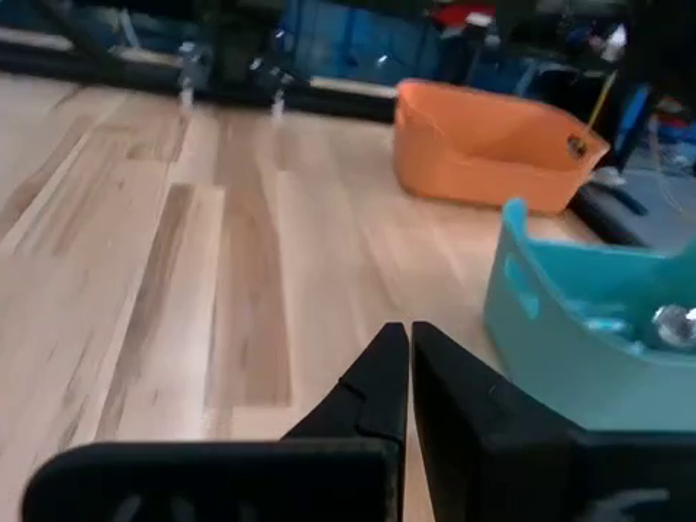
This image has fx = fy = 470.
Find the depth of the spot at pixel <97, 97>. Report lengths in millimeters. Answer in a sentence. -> It's roughly 528 mm from the lens.
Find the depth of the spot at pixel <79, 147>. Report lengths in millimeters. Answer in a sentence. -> It's roughly 426 mm from the lens.
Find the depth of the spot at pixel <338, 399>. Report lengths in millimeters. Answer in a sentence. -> It's roughly 69 mm from the lens.
